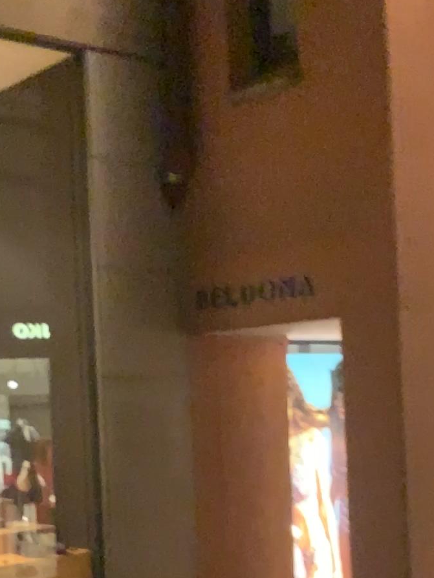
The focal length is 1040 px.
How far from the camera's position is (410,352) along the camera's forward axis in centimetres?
438

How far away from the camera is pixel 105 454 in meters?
4.75

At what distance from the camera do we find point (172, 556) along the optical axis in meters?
4.83

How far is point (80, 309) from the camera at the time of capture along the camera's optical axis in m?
4.72

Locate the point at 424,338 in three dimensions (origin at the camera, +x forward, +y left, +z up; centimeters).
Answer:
(441, -86, -21)

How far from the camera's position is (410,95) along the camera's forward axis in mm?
4589

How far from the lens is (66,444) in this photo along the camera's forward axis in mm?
4651

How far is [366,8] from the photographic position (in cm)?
432

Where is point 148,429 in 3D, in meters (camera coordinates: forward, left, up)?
(4.86, 0.32, -0.66)

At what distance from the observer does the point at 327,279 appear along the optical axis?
4.36 m

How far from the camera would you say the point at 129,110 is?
5023mm

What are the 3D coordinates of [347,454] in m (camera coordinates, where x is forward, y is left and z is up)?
(4.21, -0.52, -0.67)
